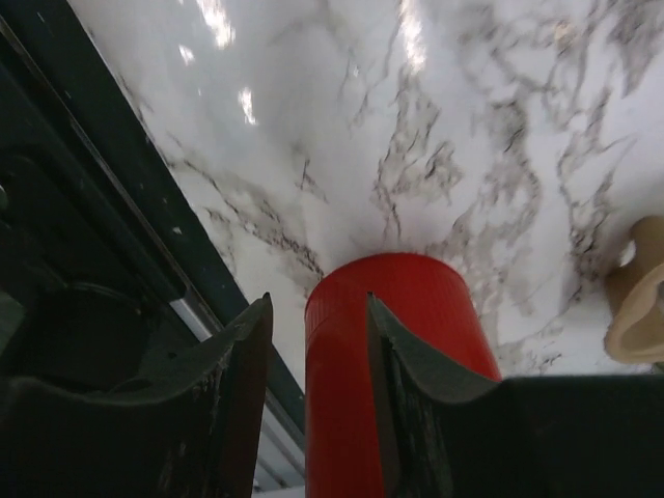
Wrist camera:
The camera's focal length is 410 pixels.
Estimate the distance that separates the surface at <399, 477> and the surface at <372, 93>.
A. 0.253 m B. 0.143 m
B.
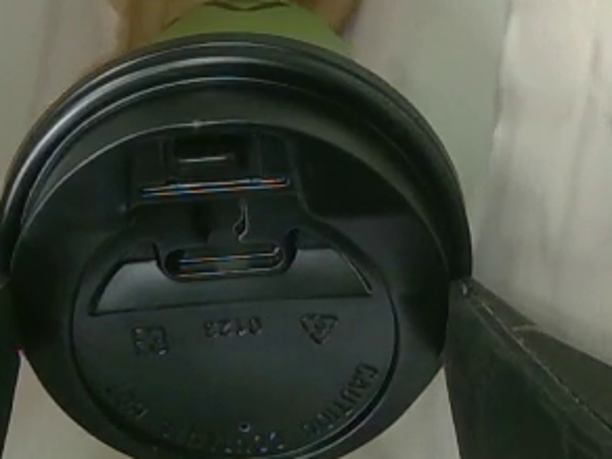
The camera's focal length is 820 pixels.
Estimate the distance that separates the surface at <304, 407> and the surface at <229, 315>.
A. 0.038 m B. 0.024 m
B.
